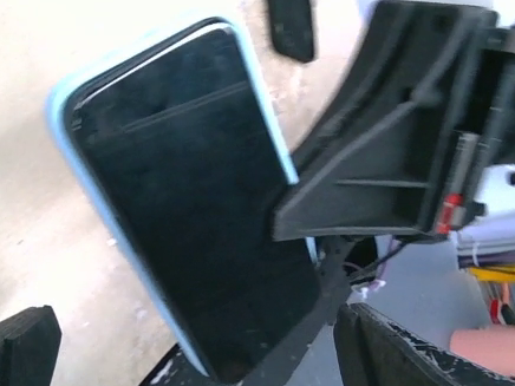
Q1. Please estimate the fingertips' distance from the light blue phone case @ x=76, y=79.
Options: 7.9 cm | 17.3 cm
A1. 7.9 cm

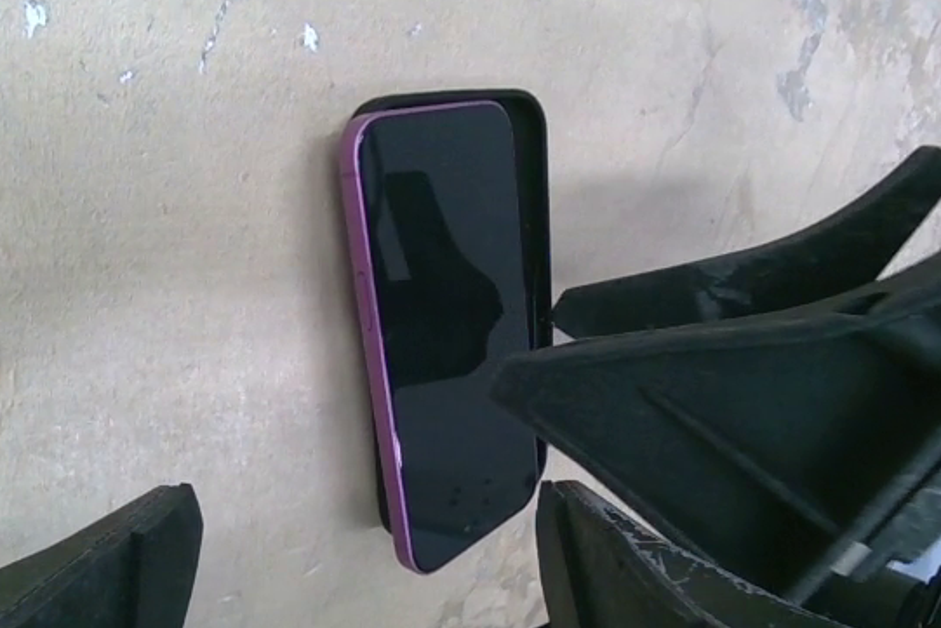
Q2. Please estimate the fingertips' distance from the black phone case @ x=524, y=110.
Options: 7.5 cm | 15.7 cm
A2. 15.7 cm

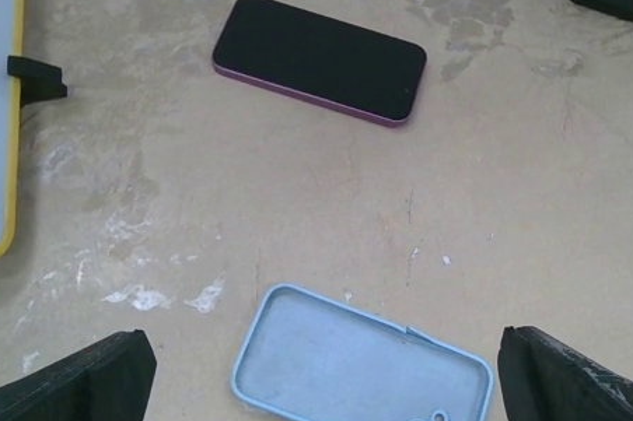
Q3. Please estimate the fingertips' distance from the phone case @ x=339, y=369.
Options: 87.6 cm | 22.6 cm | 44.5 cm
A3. 22.6 cm

